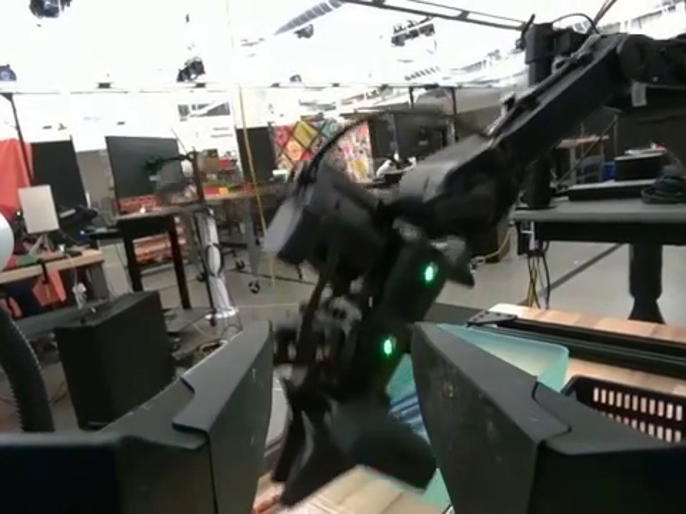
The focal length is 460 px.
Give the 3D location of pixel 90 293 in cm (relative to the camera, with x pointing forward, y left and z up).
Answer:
(261.7, 149.9, -21.6)

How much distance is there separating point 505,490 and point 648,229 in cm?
99.7

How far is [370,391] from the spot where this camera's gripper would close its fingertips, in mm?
197

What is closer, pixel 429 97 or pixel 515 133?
pixel 515 133

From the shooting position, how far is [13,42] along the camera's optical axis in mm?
3905

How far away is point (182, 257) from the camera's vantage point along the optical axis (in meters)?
3.586

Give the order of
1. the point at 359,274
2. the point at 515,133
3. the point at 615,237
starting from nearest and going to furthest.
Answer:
the point at 359,274 → the point at 515,133 → the point at 615,237

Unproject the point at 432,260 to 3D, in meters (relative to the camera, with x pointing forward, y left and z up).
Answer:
(0.318, -0.059, -0.002)

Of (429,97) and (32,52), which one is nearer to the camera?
(32,52)

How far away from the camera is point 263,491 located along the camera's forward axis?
0.453 meters

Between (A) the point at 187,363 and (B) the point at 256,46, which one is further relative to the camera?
(B) the point at 256,46

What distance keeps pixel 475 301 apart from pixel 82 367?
2624 mm

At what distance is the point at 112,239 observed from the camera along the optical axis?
10.128 ft

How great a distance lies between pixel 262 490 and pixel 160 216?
9.723 ft

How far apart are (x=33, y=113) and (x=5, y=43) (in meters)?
0.617

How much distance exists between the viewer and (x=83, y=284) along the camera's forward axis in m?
2.614

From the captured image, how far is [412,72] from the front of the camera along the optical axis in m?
5.199

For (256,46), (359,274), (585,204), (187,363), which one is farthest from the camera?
(256,46)

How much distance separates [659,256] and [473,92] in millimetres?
3217

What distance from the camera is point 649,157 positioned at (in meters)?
1.198

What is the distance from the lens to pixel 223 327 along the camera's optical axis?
3471 mm

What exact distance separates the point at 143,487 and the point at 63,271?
3217mm

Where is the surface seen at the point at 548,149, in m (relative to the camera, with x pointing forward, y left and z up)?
(0.357, -0.151, 0.080)

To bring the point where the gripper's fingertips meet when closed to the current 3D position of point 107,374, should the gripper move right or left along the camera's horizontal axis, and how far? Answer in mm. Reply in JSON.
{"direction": "left", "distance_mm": 1132}

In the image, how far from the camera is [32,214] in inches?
92.01

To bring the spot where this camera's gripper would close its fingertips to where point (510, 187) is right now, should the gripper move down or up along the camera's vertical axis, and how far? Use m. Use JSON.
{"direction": "up", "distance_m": 0.069}

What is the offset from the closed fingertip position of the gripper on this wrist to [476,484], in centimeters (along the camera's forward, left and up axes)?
(-3.3, -2.1, -1.7)
